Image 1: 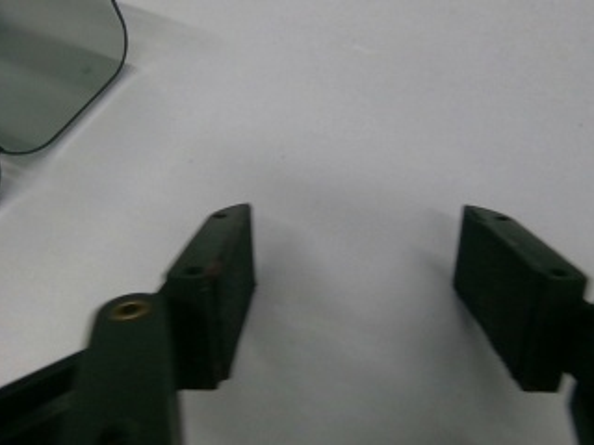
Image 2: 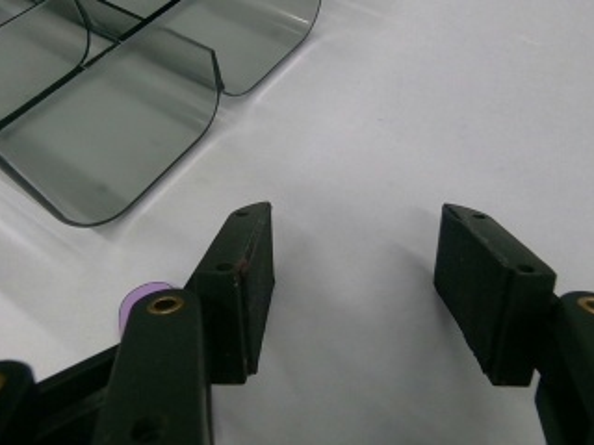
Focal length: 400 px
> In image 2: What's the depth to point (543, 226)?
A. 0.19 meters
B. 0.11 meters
B
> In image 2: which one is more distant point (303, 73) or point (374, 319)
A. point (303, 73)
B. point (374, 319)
A
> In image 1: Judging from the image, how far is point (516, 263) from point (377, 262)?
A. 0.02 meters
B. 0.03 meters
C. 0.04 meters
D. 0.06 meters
C
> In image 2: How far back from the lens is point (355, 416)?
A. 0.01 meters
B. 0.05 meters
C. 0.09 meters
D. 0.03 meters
C
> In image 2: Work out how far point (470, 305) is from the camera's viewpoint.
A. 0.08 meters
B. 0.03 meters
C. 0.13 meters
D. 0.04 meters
A
